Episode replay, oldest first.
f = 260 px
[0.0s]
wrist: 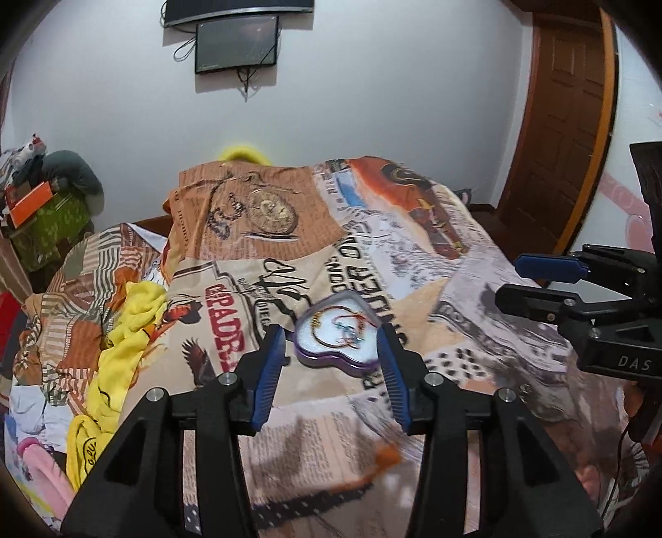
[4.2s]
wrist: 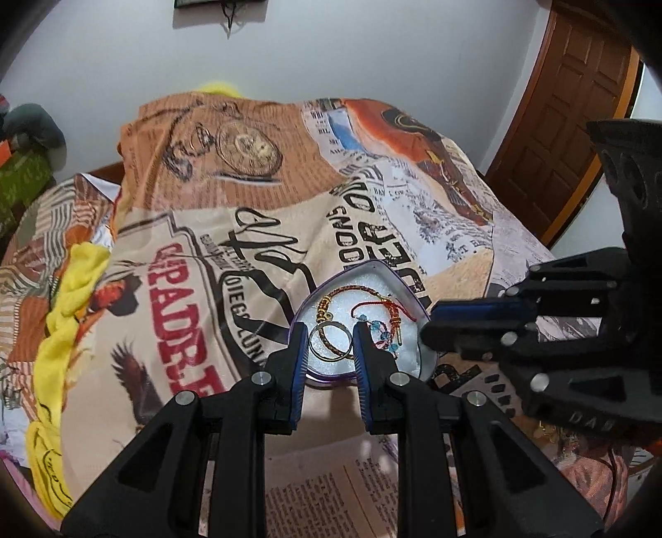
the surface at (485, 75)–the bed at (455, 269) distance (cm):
187
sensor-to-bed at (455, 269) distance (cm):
23
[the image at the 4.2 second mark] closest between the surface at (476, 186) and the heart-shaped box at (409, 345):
heart-shaped box at (409, 345)
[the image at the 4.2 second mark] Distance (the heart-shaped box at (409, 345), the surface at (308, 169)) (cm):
38
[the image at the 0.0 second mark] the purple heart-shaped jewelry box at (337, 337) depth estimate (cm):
27
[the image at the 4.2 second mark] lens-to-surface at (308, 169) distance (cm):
45
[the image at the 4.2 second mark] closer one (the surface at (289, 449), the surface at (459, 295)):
surface at (289, 449)
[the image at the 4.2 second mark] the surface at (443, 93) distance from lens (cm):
123
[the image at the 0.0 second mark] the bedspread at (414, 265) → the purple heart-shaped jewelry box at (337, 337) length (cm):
18
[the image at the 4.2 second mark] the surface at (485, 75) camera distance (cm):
114
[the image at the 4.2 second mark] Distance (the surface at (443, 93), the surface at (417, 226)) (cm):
156
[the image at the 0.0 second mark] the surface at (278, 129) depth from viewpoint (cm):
119
